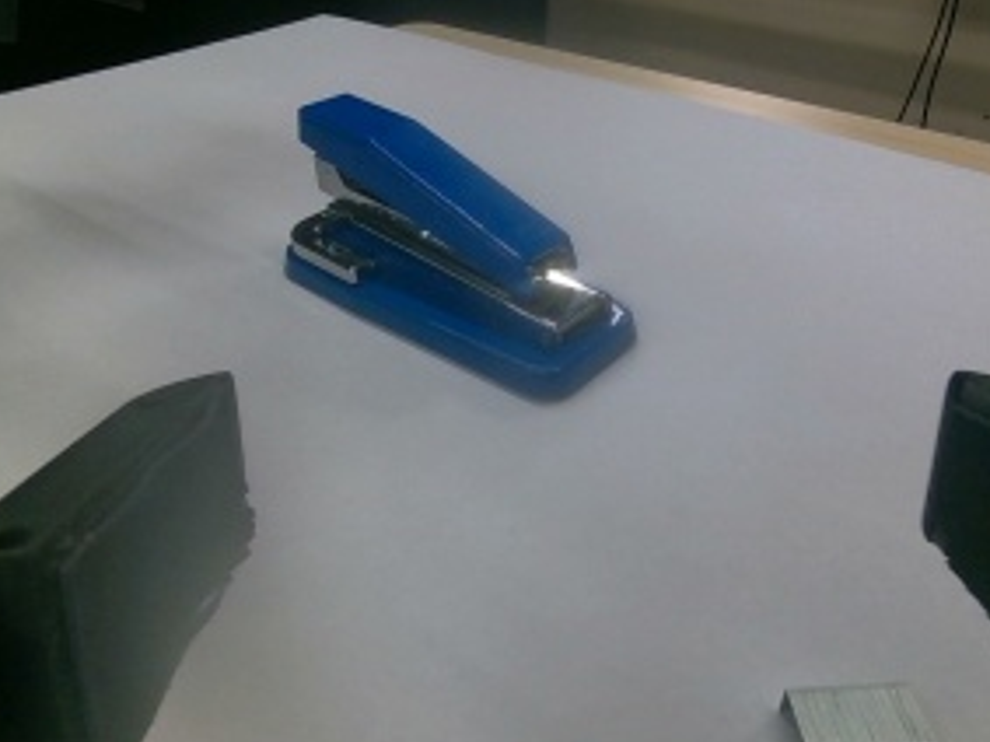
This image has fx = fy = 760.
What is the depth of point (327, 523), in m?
0.190
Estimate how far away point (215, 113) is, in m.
0.443
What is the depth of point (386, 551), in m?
0.183
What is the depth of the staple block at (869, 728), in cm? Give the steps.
True span ≈ 2.5 cm
Edges: (792, 728), (928, 728)
Span in pixels = 928 - 792 = 136 px
Depth = focal length · true span / span in pixels = 760 · 2.5 / 136 = 14.0 cm
